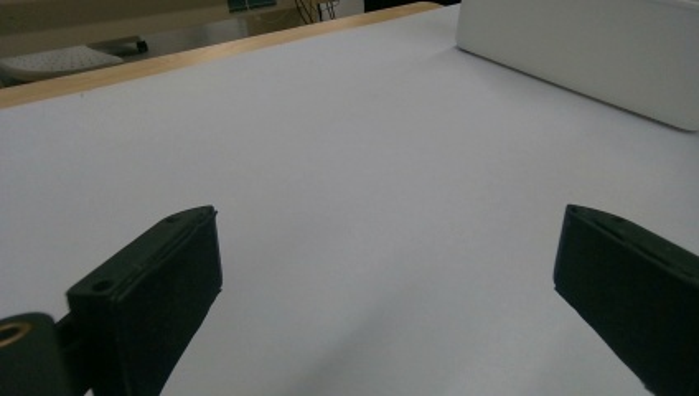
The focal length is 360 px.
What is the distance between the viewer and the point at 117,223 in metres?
0.203

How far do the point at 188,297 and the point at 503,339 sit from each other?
0.468 feet

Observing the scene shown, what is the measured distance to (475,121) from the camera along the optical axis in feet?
1.020

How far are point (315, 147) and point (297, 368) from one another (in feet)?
0.534

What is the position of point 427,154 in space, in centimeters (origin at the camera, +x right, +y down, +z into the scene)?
(5.8, -3.3, 27.0)

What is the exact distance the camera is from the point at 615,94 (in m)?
0.333

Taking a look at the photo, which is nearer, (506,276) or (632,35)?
(506,276)

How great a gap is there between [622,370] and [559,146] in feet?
0.604

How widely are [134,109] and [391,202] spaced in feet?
0.754

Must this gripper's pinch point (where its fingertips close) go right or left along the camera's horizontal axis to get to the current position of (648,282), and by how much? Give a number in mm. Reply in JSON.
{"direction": "right", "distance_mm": 48}

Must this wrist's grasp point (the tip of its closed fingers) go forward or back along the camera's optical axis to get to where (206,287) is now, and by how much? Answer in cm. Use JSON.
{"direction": "back", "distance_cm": 2.9}

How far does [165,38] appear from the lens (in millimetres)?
2057

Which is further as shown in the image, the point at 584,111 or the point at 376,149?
the point at 584,111

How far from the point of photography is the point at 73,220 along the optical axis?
203 mm

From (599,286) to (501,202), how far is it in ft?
0.529

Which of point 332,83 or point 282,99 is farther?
point 332,83

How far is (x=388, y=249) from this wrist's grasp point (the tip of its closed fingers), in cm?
8.9

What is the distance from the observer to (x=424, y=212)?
0.223m

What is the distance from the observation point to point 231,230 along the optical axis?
0.670 ft

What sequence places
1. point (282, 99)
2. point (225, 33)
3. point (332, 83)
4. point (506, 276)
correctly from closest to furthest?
point (506, 276), point (282, 99), point (332, 83), point (225, 33)

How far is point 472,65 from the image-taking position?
40.4 cm

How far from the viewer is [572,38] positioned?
337mm

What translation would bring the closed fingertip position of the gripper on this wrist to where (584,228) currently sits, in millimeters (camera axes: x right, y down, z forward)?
(45, 0, -31)

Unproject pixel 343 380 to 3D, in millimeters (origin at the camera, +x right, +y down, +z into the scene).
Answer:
(-3, 75, 146)

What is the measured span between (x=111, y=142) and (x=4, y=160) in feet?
0.207

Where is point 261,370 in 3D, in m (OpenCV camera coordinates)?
(-0.037, 0.071, 0.148)

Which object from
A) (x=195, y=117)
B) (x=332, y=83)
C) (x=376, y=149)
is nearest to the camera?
(x=376, y=149)
